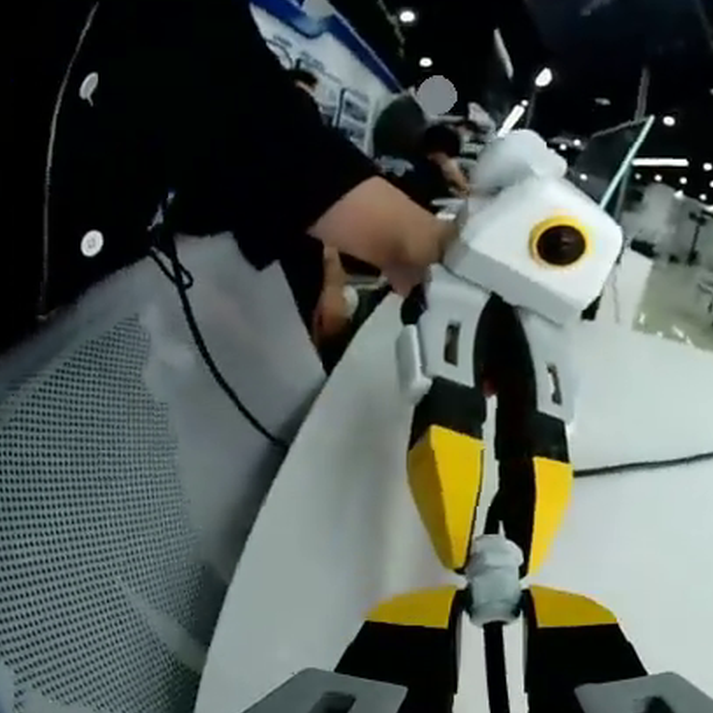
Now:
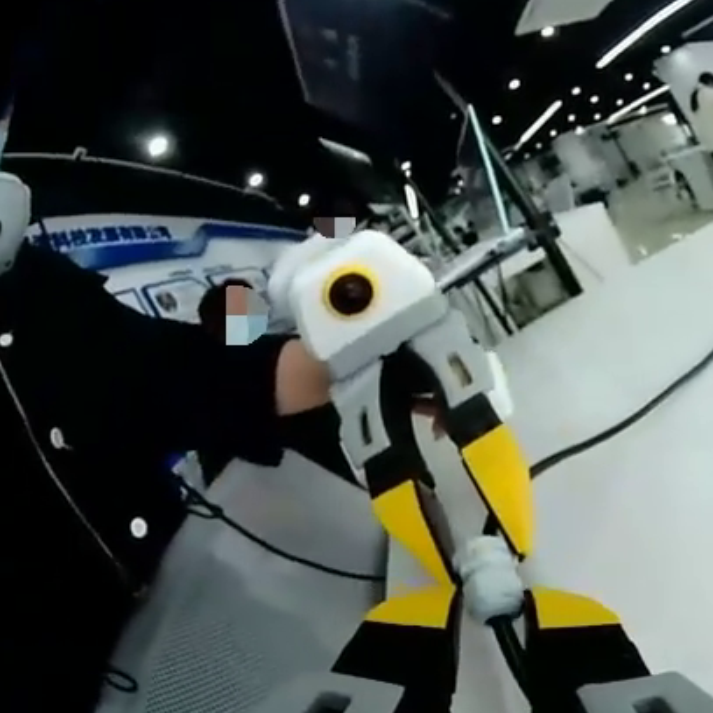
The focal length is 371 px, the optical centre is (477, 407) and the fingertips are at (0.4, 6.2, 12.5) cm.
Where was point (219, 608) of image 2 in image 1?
[106, 381]
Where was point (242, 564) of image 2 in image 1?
[158, 344]
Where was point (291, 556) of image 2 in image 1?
[216, 369]
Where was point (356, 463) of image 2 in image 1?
[425, 368]
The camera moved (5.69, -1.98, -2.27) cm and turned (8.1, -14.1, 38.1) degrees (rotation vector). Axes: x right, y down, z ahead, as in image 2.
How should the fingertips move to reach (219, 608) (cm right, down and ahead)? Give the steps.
Match in image 1: (106, 381)
Lens distortion: large, but it has little effect on this depth
Corrected for the turn = (106, 381) rotated by (-8.1, 14.1, -38.1) degrees = (307, 606)
Disparity in x = 307 - 219 = 88 px
Pixels from centre = 307 - 477 = -170 px
Depth = (focal length · move right - pixels from centre · move ahead) / disparity = (371 · 5.69 - (-170) · (-2.27)) / 88 = (2110.99 - 385.9) / 88 = 1725.09 / 88 = 19.6 cm
Right of the camera ≈ -19.2 cm
Down from the camera ≈ 15.0 cm
Offset = (right, down, depth) - fingertips = (-19.2, 15.0, 19.6) - (0.4, 6.2, 12.5) = (-19.6, 8.8, 7.1) cm
Between the fingers? no
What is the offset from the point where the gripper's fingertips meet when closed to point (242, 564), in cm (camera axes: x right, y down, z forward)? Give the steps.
Match in image 1: (158, 344)
Lens distortion: too large to triangulate
Depth ≈ 23.6 cm
Right of the camera ≈ -18.9 cm
Down from the camera ≈ 12.7 cm
Offset = (right, down, depth) - fingertips = (-18.9, 12.7, 23.6) - (0.4, 6.2, 12.5) = (-19.3, 6.5, 11.1) cm
Between the fingers? no
